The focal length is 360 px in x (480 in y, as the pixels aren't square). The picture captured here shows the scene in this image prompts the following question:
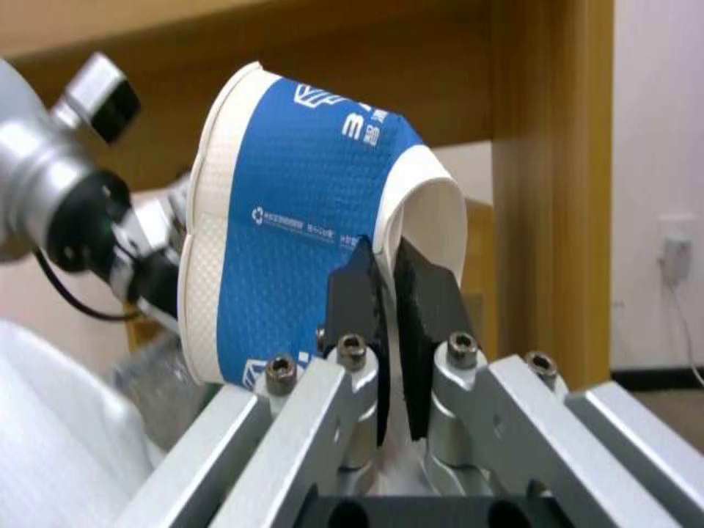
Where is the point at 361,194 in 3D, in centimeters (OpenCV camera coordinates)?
(0.3, -2.0, 13.8)

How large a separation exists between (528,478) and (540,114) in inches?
18.67

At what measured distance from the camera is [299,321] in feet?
0.467

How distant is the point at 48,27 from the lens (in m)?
0.398

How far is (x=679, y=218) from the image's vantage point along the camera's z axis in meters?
0.975

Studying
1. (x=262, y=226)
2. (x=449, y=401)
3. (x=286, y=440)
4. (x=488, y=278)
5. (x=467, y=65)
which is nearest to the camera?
(x=286, y=440)

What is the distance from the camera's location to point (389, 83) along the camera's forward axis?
695 mm

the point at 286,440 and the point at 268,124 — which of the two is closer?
the point at 286,440

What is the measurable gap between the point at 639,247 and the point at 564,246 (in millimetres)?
799

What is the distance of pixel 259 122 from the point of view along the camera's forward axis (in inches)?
5.88

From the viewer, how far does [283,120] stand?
148 millimetres

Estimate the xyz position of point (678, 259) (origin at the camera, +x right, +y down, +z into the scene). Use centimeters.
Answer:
(90.9, -0.8, 99.0)

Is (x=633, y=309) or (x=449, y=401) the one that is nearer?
(x=449, y=401)

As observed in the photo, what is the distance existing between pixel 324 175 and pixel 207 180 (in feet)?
0.167

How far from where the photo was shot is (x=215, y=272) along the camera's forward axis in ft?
0.493

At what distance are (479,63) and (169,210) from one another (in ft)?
2.007

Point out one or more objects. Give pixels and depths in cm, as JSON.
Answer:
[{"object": "cup", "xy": [307, 235], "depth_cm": 14.3}]

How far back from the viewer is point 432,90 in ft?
2.269
